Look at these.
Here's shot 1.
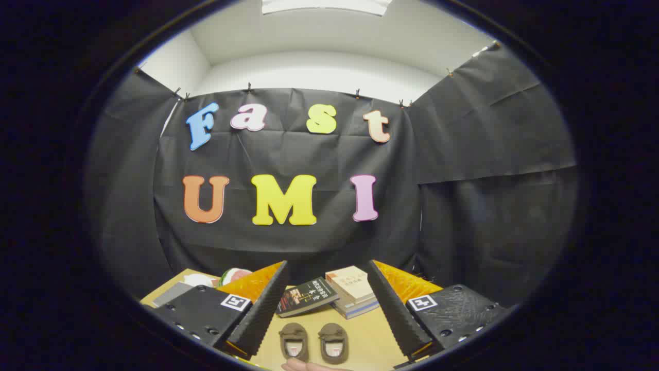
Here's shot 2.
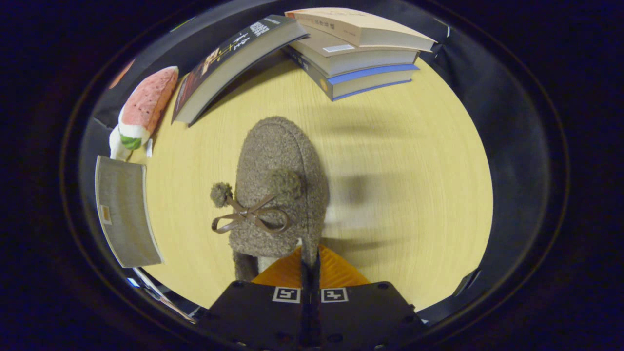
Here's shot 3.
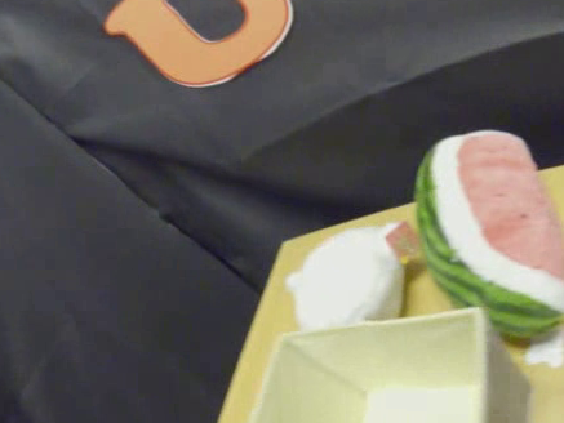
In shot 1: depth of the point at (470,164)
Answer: It's 0.660 m away.
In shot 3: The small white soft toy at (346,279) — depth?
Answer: Around 0.435 m.
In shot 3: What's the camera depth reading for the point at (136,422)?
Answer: Depth: 0.767 m.
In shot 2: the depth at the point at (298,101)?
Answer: Looks like 0.198 m.
